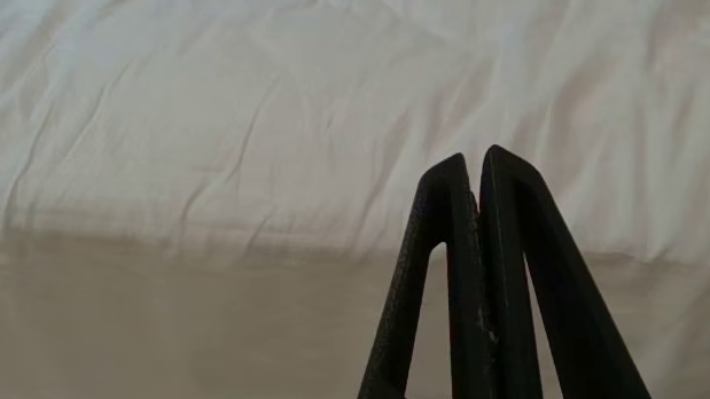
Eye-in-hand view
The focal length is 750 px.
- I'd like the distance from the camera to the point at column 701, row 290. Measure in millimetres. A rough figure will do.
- 384 mm
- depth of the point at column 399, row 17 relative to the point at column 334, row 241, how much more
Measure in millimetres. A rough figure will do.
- 101 mm
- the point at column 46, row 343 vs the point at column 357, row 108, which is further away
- The point at column 46, row 343
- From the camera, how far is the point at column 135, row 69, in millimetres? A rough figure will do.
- 487 mm
